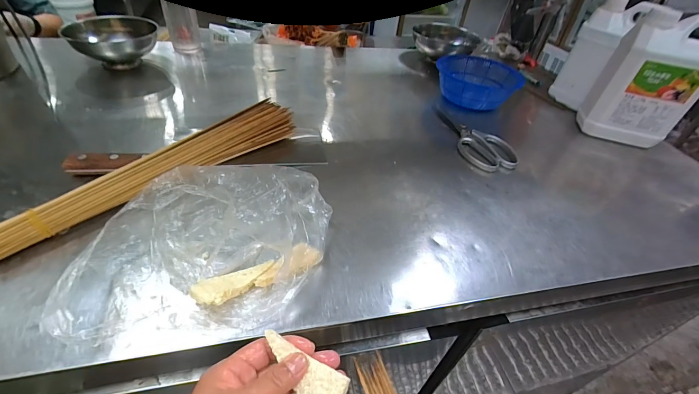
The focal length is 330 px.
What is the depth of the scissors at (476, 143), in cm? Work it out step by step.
Opposite edges: (438, 118), (516, 154)
Actual size across the view ≈ 15.6 cm
Apparent size = sqrt((516 - 438)^2 + (154 - 118)^2) = 86 px
Distance from the camera = focal length * actual size / apparent size = 330 * 15.6 / 86 = 59.9 cm
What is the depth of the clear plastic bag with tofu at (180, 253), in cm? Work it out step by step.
Opposite edges: (69, 264), (325, 246)
Actual size across the view ≈ 26.0 cm
Apparent size = sqrt((325 - 69)^2 + (264 - 246)^2) = 257 px
Distance from the camera = focal length * actual size / apparent size = 330 * 26.0 / 257 = 33.4 cm
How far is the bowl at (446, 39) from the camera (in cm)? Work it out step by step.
Opposite edges: (415, 46), (480, 38)
Actual size across the view ≈ 18.5 cm
Apparent size = sqrt((480 - 415)^2 + (46 - 38)^2) = 65 px
Distance from the camera = focal length * actual size / apparent size = 330 * 18.5 / 65 = 93.9 cm
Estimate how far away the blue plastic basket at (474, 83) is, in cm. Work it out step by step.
Opposite edges: (435, 64), (525, 82)
Actual size across the view ≈ 20.7 cm
Apparent size = sqrt((525 - 435)^2 + (82 - 64)^2) = 92 px
Distance from the camera = focal length * actual size / apparent size = 330 * 20.7 / 92 = 74.2 cm
